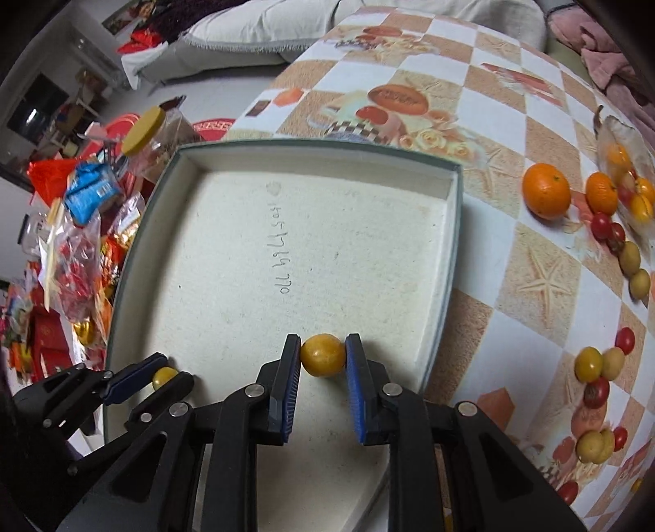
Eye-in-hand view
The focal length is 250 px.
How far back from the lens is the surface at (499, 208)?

~13.1 cm

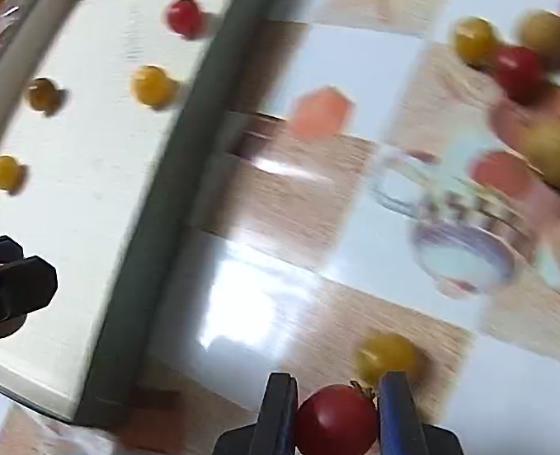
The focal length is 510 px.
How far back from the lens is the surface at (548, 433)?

~14.9 cm

